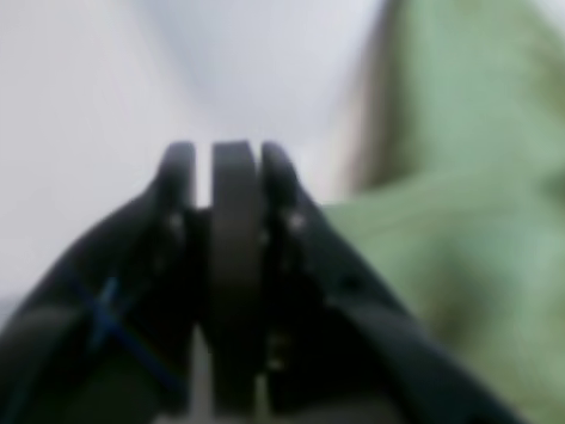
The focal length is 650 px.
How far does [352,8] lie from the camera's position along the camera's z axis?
0.306m

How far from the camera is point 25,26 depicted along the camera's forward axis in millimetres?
242

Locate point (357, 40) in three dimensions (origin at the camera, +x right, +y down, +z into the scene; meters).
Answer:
(0.033, -0.079, 0.303)

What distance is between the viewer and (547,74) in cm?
34.1

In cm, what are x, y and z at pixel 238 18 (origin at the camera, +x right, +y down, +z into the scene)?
(-2.0, -8.4, 28.1)

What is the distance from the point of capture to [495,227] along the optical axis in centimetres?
29.4

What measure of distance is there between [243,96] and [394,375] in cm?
21.6

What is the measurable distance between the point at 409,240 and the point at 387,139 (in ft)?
0.169

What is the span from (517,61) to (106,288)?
30.3 centimetres

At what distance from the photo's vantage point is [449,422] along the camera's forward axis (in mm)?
63

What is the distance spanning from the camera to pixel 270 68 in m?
0.282

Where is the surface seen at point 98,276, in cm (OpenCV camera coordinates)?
(-2.4, 0.8, 8.2)

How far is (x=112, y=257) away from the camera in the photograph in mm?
85

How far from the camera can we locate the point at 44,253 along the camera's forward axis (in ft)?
0.740

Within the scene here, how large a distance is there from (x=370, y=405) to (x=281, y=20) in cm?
24.1

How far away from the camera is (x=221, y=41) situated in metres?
0.275

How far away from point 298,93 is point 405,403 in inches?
9.01
